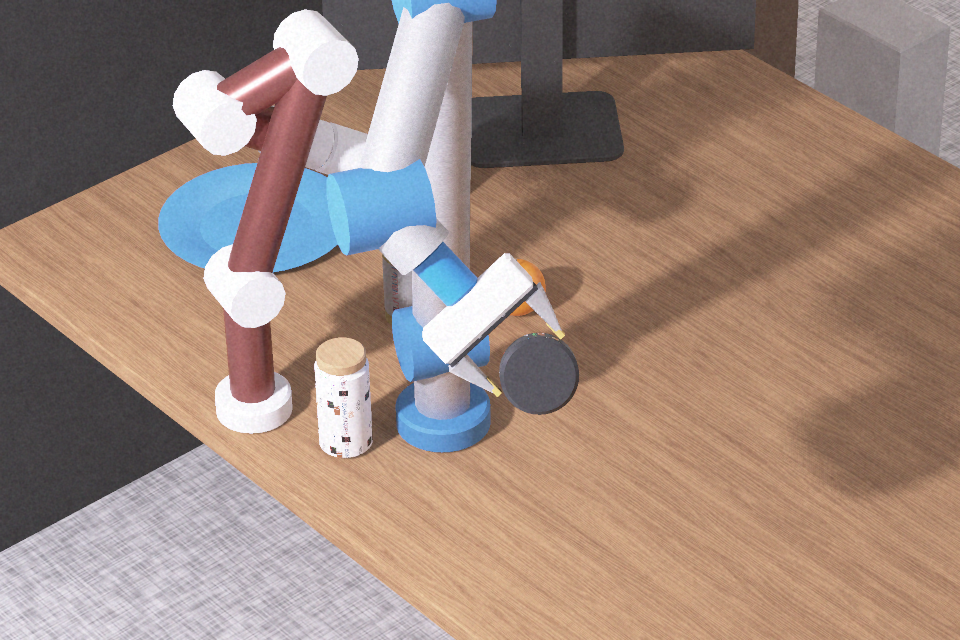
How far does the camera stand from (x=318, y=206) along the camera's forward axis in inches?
159.30

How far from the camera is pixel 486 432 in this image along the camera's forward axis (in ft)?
11.998

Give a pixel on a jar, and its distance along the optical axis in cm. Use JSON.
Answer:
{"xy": [343, 398], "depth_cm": 356.8}

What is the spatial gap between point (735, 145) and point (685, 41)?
0.163m

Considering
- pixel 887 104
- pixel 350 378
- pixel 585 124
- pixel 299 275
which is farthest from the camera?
pixel 887 104

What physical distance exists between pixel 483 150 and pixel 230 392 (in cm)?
64.4

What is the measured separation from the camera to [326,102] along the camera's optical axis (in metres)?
4.268

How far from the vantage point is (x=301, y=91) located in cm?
345.0

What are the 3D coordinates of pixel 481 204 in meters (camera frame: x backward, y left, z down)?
(-4.058, -0.002, -0.156)

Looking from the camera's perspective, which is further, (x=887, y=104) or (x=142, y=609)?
(x=887, y=104)

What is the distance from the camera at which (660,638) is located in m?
3.367

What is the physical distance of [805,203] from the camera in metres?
4.045

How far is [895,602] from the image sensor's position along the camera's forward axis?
3.408m

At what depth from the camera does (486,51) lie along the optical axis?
4107 millimetres

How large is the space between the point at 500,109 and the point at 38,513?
952 millimetres

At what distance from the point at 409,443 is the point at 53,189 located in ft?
2.789

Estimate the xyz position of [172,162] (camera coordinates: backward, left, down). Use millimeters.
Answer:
(-4153, 426, -218)
